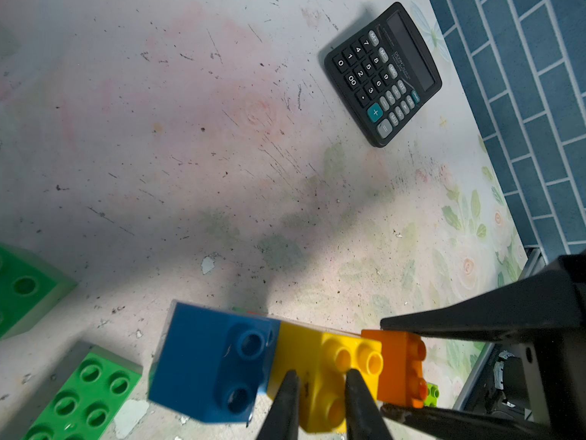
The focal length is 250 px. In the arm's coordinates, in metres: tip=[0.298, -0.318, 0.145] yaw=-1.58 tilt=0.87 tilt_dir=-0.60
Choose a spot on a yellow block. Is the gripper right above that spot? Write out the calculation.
Yellow block: at (321, 353)
Spot straight below the gripper: (322, 373)
Error right in the picture ≈ -0.005 m
Error up in the picture ≈ 0.008 m
Picture right, in the arm's axes = (cos(yaw), sin(yaw)) = (cos(-1.58), sin(-1.58)) = (-0.009, -1.000)
Picture up, in the arm's axes = (-sin(yaw), cos(yaw)) = (1.000, -0.009)
Move = error right × picture right + error up × picture up = -0.005 × (-0.009, -1.000) + 0.008 × (1.000, -0.009) = (0.008, 0.005) m
Target = tip + move = (0.298, -0.318) + (0.008, 0.005) = (0.306, -0.313) m
Distance to move = √(0.008² + 0.005²) = 0.009 m
Lined up (within 0.02 m)? 0.009 < 0.02, so yes
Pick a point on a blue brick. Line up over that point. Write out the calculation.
Blue brick: at (215, 361)
Spot straight below the gripper: (322, 373)
Error right in the picture ≈ -0.036 m
Error up in the picture ≈ 0.007 m
Picture right, in the arm's axes = (cos(yaw), sin(yaw)) = (cos(-1.58), sin(-1.58)) = (-0.009, -1.000)
Picture up, in the arm's axes = (-sin(yaw), cos(yaw)) = (1.000, -0.009)
Move = error right × picture right + error up × picture up = -0.036 × (-0.009, -1.000) + 0.007 × (1.000, -0.009) = (0.007, 0.036) m
Target = tip + move = (0.298, -0.318) + (0.007, 0.036) = (0.305, -0.282) m
Distance to move = √(0.007² + 0.036²) = 0.037 m
Lined up to begin with (within 0.02 m)? 0.037 ≥ 0.02, so no
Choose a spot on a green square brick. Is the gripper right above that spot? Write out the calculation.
Green square brick: at (78, 415)
Spot straight below the gripper: (322, 373)
Error right in the picture ≈ -0.083 m
Error up in the picture ≈ -0.033 m
Picture right, in the arm's axes = (cos(yaw), sin(yaw)) = (cos(-1.58), sin(-1.58)) = (-0.009, -1.000)
Picture up, in the arm's axes = (-sin(yaw), cos(yaw)) = (1.000, -0.009)
Move = error right × picture right + error up × picture up = -0.083 × (-0.009, -1.000) + (-0.033) × (1.000, -0.009) = (-0.032, 0.083) m
Target = tip + move = (0.298, -0.318) + (-0.032, 0.083) = (0.266, -0.235) m
Distance to move = √((-0.032)² + 0.083²) = 0.089 m
Lined up (within 0.02 m)? 0.089 ≥ 0.02, so no
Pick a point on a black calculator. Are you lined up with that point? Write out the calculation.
Black calculator: at (380, 67)
Spot straight below the gripper: (322, 373)
Error right in the picture ≈ 0.153 m
Error up in the picture ≈ 0.279 m
Picture right, in the arm's axes = (cos(yaw), sin(yaw)) = (cos(-1.58), sin(-1.58)) = (-0.009, -1.000)
Picture up, in the arm's axes = (-sin(yaw), cos(yaw)) = (1.000, -0.009)
Move = error right × picture right + error up × picture up = 0.153 × (-0.009, -1.000) + 0.279 × (1.000, -0.009) = (0.278, -0.156) m
Target = tip + move = (0.298, -0.318) + (0.278, -0.156) = (0.576, -0.474) m
Distance to move = √(0.278² + (-0.156)²) = 0.319 m
Lined up (within 0.02 m)? 0.319 ≥ 0.02, so no
